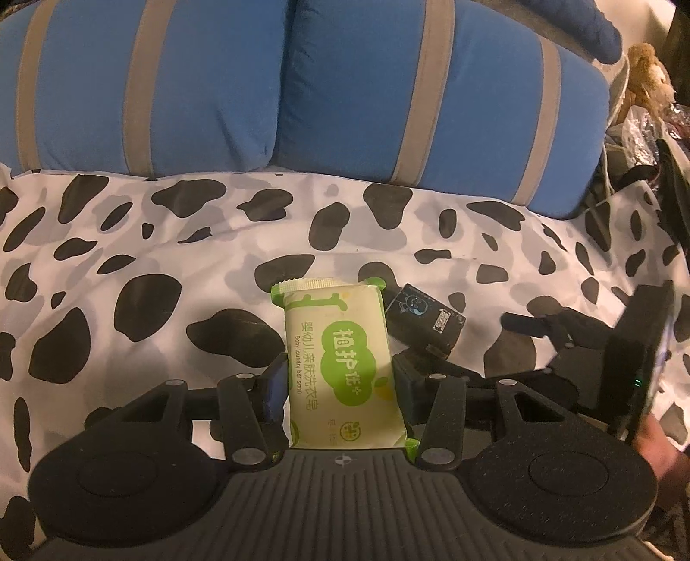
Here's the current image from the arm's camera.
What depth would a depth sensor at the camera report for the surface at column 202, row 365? I'd estimate 0.240 m.
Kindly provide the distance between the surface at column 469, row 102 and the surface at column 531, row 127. I'd say 0.124 m.
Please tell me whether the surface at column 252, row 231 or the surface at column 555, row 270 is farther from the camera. The surface at column 555, row 270 is further away.
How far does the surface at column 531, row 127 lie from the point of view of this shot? Roughly 0.399 m.
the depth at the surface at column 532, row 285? That's 0.377 m.
